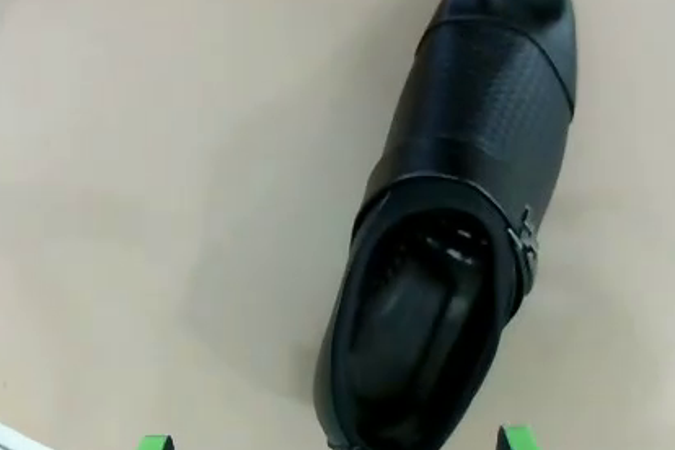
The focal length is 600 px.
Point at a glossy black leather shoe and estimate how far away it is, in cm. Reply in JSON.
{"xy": [463, 178], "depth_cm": 21.5}
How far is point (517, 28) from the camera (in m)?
0.258
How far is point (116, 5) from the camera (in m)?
0.312
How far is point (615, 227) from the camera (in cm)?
30.1
